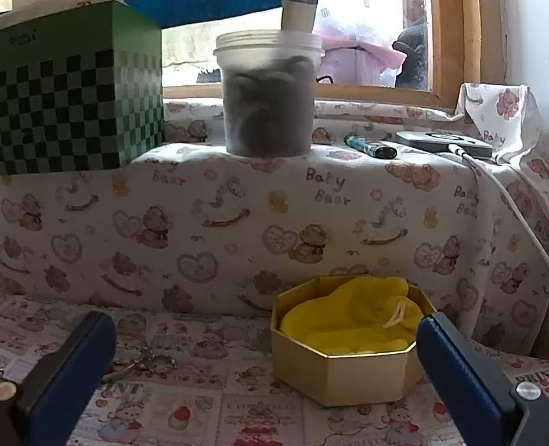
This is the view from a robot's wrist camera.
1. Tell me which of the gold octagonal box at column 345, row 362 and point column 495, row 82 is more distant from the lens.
point column 495, row 82
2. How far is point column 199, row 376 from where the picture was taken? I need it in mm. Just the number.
238
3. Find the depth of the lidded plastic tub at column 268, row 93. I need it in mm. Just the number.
270
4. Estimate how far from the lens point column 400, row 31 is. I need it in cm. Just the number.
42.9
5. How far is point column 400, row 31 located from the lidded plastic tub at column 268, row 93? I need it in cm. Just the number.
29.5
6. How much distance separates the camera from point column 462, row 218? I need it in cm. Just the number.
28.7
